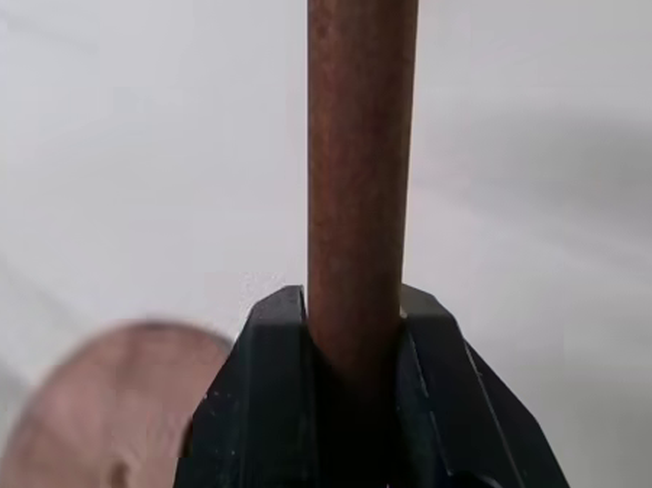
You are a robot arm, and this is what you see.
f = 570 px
> Give me the depth of the spot at [364, 322].
73 mm
> So how far is the spot at [416, 354] from the spot at [494, 419]?
12 mm
> Say the depth of the spot at [370, 32].
65 mm
> How far is the spot at [370, 32] away from the spot at [431, 307]?
38 mm
> Calculate the distance from the spot at [538, 455] to the spot at [251, 407].
31 mm
> What distance separates the spot at [416, 354] from the camera?
72 mm
> Range to the spot at [251, 407]?
64 mm
